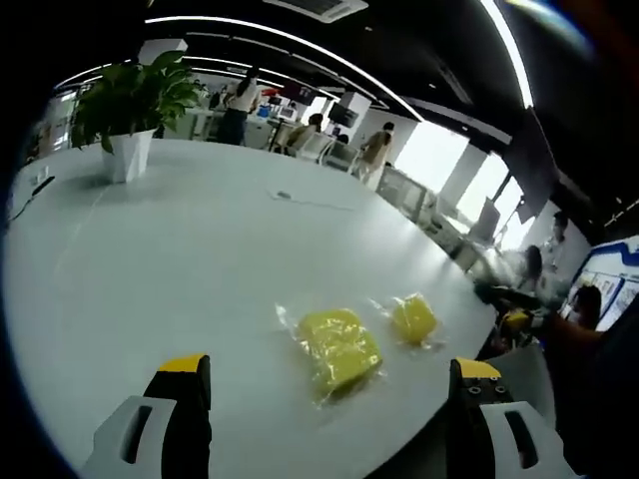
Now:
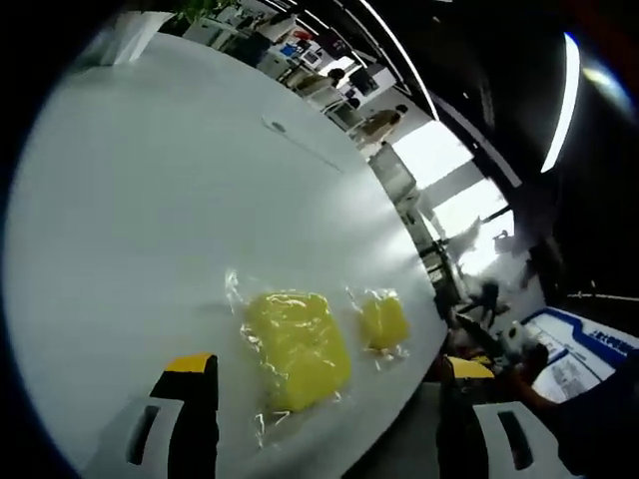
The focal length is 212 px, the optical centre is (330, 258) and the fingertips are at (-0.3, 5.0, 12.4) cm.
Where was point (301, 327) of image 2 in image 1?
[336, 332]
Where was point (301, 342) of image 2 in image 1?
[337, 340]
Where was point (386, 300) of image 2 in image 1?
[410, 301]
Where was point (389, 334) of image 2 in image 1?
[418, 328]
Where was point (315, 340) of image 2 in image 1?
[348, 339]
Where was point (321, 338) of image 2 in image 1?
[354, 336]
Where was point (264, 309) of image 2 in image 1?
[307, 324]
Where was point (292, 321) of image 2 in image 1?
[328, 329]
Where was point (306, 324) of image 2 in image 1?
[340, 329]
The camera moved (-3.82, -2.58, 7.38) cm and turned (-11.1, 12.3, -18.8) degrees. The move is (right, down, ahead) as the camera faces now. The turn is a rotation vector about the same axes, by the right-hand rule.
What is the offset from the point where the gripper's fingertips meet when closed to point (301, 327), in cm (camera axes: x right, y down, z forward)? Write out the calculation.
Match in image 1: (336, 332)
Lens distortion: small
Corrected for the turn = (336, 332) rotated by (11.1, -12.3, 18.8) degrees = (274, 281)
Parallax in y = 281 − 327 = -46 px
Pixels from centre = 281 − 258 = 23 px
Depth = (focal length × move down − pixels from centre × move ahead) ÷ parallax = (212 × (-2.58) − 23 × 7.38) ÷ (-46) = (-546.96 − 169.74) ÷ (-46) = -716.7 ÷ (-46) = 15.6 cm
Right of the camera ≈ -2.3 cm
Down from the camera ≈ 5.3 cm
Offset = (right, down, depth) − fingertips = (-2.3, 5.3, 15.6) − (-0.3, 5.0, 12.4) = (-2.0, 0.3, 3.2) cm
Would the fingertips close on that exact spot? no
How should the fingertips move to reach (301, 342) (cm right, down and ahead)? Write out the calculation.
Match in image 1: (337, 340)
Lens distortion: small
Corrected for the turn = (337, 340) rotated by (11.1, -12.3, 18.8) degrees = (273, 288)
Parallax in y = 288 − 342 = -54 px
Pixels from centre = 288 − 258 = 30 px
Depth = (focal length × move down − pixels from centre × move ahead) ÷ parallax = (212 × (-2.58) − 30 × 7.38) ÷ (-54) = (-546.96 − 221.4) ÷ (-54) = -768.36 ÷ (-54) = 14.2 cm
Right of the camera ≈ -2.1 cm
Down from the camera ≈ 6.0 cm
Offset = (right, down, depth) − fingertips = (-2.1, 6.0, 14.2) − (-0.3, 5.0, 12.4) = (-1.8, 1.0, 1.8) cm
Would the fingertips close on that exact spot? no
